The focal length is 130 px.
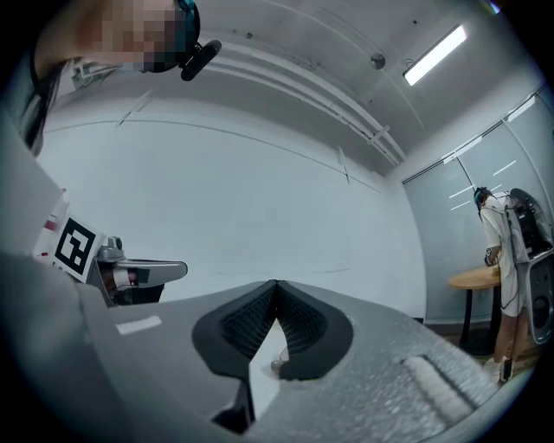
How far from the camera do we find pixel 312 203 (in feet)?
3.435

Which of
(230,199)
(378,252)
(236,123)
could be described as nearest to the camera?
(230,199)

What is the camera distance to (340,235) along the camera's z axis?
3.496 feet

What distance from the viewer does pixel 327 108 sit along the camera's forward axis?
114.1cm

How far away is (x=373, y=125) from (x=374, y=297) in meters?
1.993

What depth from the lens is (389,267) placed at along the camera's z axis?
1247mm

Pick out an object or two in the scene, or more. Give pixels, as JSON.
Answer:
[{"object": "case", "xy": [279, 361]}]

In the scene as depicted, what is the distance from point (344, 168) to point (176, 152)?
5.586 ft

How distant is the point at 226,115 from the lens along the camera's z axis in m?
1.028

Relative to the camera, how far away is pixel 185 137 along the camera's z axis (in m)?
0.780

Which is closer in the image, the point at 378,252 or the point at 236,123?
the point at 236,123

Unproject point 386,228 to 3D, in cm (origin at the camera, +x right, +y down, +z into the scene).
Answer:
(146.2, 12.7, 146.1)

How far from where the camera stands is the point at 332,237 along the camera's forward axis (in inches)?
40.32

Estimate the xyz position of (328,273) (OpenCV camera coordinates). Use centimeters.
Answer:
(38.0, 40.7, 90.0)

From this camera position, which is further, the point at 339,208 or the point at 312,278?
the point at 339,208

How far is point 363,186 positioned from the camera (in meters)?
1.513

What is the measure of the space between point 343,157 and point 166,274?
191.6cm

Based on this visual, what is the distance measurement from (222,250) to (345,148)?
2101 millimetres
